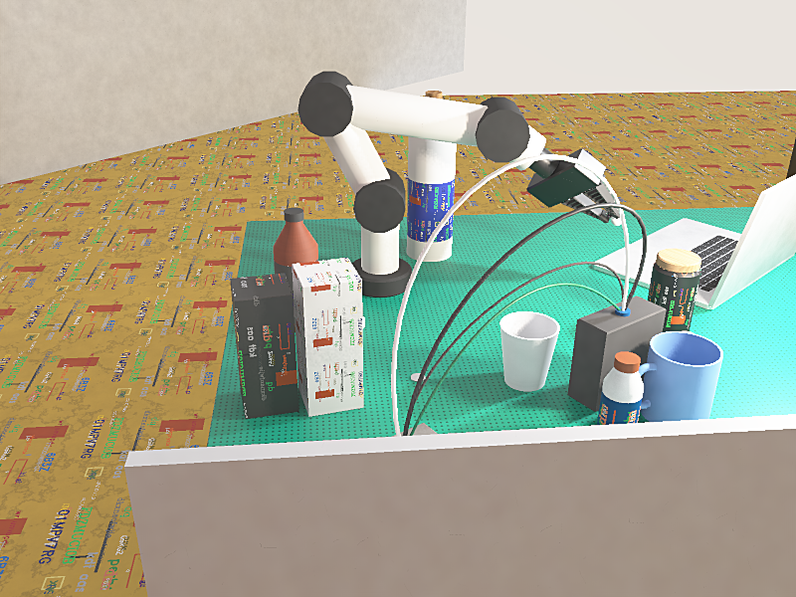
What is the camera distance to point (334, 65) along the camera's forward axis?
5.228 meters

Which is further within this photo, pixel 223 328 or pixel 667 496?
pixel 223 328

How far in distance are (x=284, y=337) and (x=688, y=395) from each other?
1.703ft

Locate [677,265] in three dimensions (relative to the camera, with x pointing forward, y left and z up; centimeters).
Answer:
(119.5, -42.1, 5.0)

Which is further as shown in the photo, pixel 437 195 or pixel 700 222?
pixel 700 222

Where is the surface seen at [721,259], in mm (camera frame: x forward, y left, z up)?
(1505, -615, 75)

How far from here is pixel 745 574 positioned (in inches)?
29.86

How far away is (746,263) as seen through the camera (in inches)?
52.70

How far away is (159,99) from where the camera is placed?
4278mm

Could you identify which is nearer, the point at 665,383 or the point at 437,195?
the point at 665,383

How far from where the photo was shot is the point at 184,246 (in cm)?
310.9

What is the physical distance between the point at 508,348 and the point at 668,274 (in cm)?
30.3

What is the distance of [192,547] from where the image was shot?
0.672 metres

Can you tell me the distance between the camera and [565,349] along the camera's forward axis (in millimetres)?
1220

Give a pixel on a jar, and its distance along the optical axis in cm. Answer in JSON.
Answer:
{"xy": [676, 287], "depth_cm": 120.7}

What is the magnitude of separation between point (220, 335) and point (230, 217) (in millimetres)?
1043

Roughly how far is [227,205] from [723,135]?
2.963 metres

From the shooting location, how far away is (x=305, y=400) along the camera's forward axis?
106.3 cm
